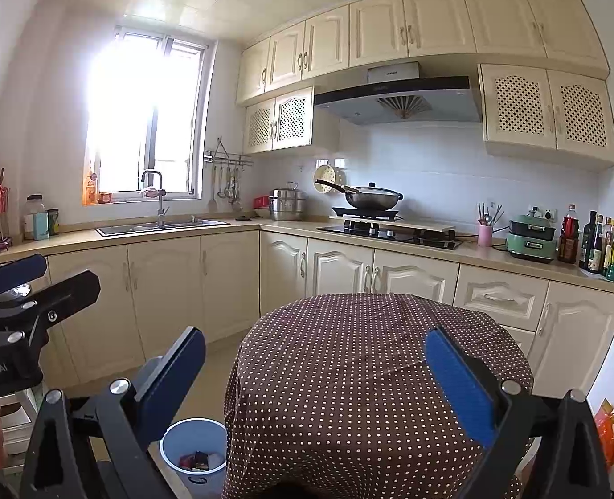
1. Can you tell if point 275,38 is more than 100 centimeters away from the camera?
Yes.
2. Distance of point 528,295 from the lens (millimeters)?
Somewhere near 801 millimeters.
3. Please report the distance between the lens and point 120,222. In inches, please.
It's roughly 60.1 inches from the lens.
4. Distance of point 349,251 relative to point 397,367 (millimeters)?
Close to 951 millimeters.
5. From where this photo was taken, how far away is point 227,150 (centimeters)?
Point 227,150 sits about 207.8 centimeters away.
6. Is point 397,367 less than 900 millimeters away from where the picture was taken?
Yes.
